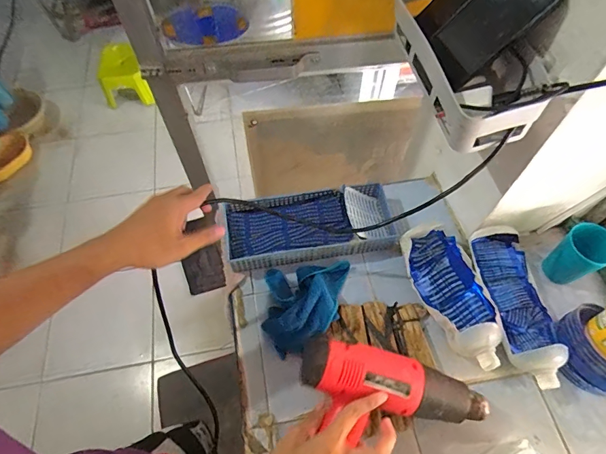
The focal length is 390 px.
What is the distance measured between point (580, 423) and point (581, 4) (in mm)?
541

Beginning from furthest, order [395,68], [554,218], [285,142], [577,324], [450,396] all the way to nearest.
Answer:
[395,68] → [285,142] → [554,218] → [577,324] → [450,396]

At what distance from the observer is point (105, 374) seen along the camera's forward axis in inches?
54.95

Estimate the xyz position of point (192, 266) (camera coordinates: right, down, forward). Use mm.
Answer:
(-431, 154, 1507)

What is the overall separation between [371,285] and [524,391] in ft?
0.877

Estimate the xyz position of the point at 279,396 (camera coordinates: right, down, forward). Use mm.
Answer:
(-34, 249, 571)

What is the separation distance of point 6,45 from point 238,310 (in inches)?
97.29

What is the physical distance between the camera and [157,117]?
1.935 m

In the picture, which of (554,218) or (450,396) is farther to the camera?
(554,218)

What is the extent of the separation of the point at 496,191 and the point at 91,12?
238.2 centimetres

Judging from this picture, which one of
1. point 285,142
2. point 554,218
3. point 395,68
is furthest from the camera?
point 395,68

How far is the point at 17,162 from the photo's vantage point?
5.798 ft

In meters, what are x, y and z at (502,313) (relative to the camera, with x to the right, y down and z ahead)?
(0.310, 0.134, 0.602)

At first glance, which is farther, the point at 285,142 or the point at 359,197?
the point at 285,142

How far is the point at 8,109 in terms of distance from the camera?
5.664 feet

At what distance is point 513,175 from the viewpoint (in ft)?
1.786

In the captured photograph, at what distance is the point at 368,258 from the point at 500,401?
290mm

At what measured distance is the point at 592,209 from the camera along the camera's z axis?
674mm

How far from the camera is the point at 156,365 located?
142.3 centimetres

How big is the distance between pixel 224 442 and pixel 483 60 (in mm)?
1313

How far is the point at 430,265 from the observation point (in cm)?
65.3

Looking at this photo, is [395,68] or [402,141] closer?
[402,141]

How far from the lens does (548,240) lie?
692 mm
